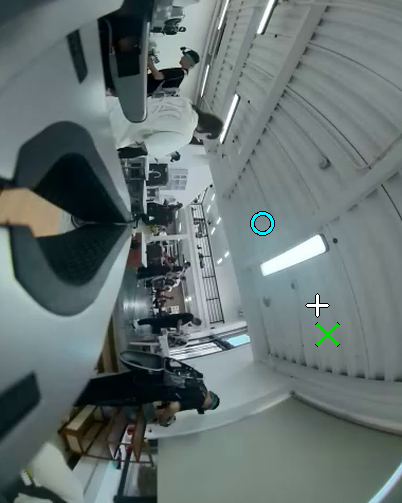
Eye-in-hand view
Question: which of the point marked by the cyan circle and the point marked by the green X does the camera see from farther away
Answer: The point marked by the cyan circle.

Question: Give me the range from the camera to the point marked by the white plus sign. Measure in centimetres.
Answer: 172 cm.

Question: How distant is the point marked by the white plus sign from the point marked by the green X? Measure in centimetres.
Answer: 38 cm.

